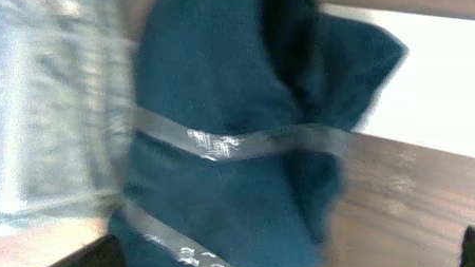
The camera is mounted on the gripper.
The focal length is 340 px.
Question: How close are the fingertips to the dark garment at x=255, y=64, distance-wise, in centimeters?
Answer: around 7.0 centimeters

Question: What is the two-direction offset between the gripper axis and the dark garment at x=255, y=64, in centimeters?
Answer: left by 0.9 centimeters, then up by 3.9 centimeters

